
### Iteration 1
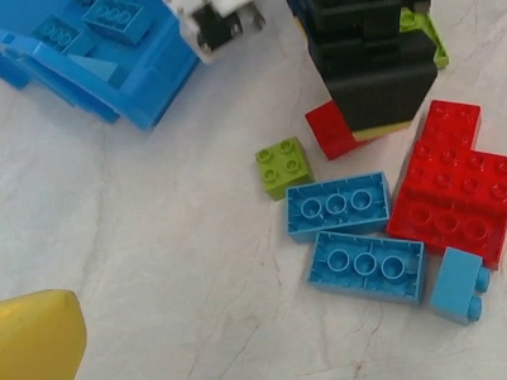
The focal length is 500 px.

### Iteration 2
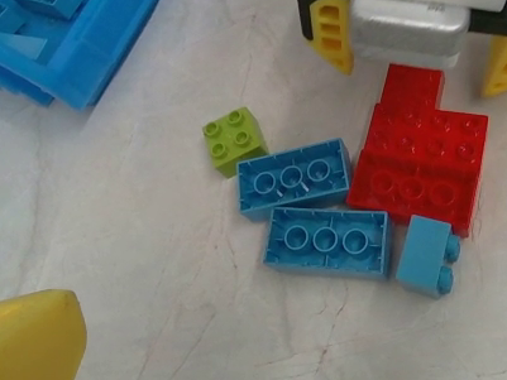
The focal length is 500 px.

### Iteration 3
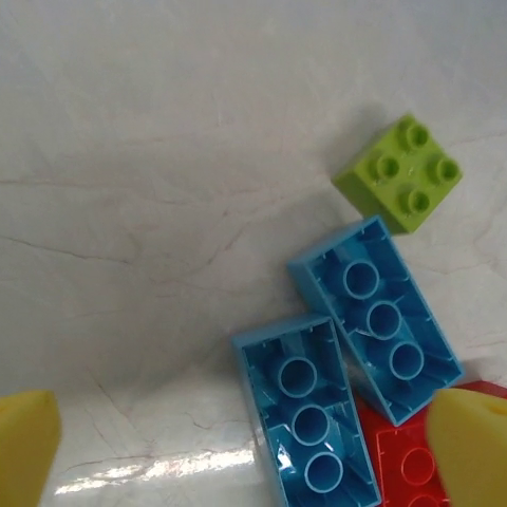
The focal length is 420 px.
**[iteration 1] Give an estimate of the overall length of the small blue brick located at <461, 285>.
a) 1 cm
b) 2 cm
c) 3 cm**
c

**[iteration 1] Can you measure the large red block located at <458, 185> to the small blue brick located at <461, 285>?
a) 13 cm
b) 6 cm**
b

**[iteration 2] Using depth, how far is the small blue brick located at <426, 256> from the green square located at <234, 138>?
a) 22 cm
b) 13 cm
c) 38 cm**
b

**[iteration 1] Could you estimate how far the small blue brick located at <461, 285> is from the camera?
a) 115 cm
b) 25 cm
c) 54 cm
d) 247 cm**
b

